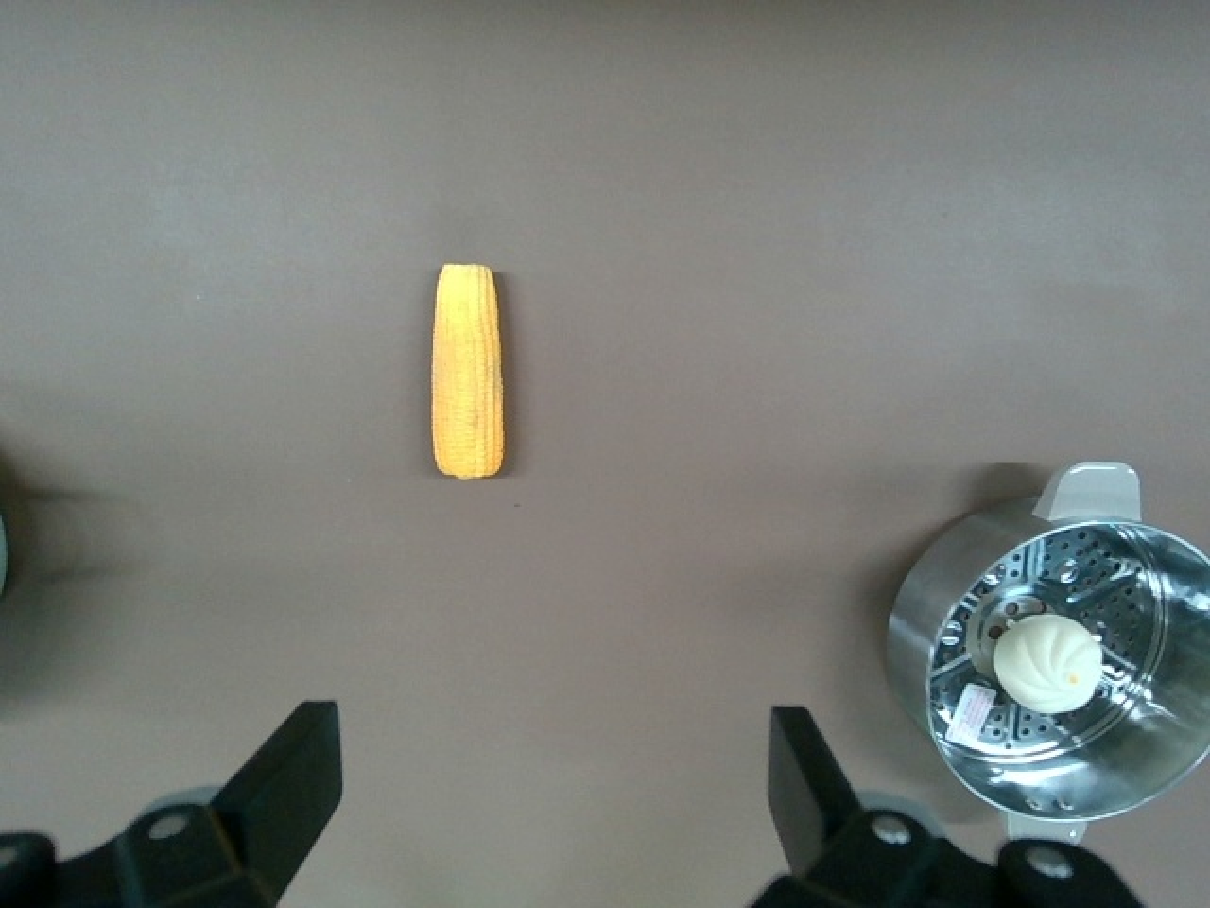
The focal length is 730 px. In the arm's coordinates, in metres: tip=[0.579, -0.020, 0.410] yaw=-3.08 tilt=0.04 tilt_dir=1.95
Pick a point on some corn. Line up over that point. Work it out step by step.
Corn: pixel (467, 383)
Spot straight below the gripper: (583, 451)
Offset right in the image ≈ -0.079 m
Offset up in the image ≈ 0.057 m
Image right, in the arm's axes = (cos(yaw), sin(yaw)) = (cos(-3.08), sin(-3.08)) = (-0.998, -0.062)
Image up, in the arm's axes = (-sin(yaw), cos(yaw)) = (0.062, -0.998)
Move = offset right × image right + offset up × image up = -0.079 × (-0.998, -0.062) + 0.057 × (0.062, -0.998) = (0.082, -0.052) m
Target = tip + move = (0.579, -0.020) + (0.082, -0.052) = (0.661, -0.072) m
Length of the move = √(0.082² + (-0.052)²) = 0.097 m
Lined up before moving (within 0.02 m)? 0.097 ≥ 0.02, so no
